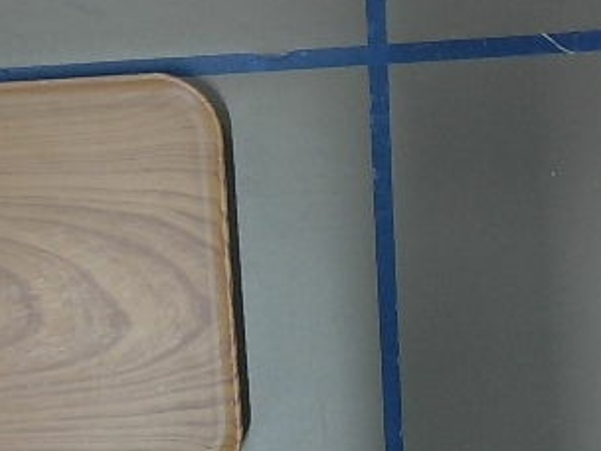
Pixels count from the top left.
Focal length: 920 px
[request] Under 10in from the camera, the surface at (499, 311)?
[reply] no
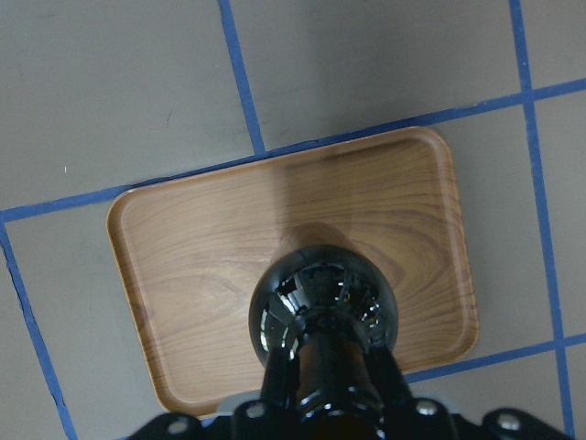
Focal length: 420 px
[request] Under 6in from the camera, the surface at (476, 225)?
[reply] no
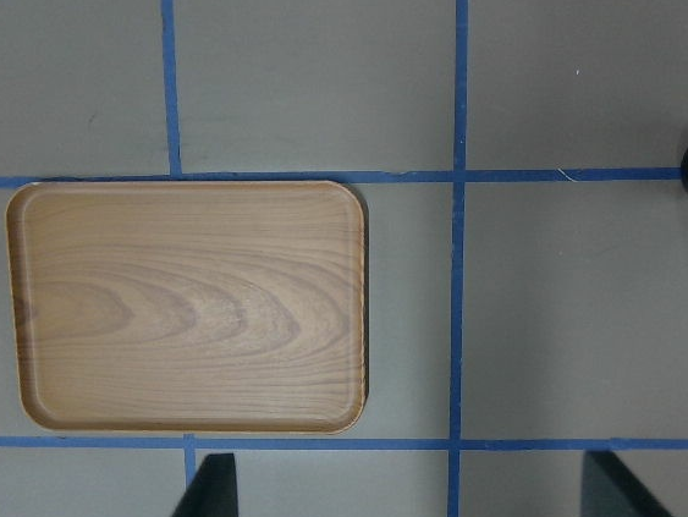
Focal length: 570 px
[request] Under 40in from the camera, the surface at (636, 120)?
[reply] yes
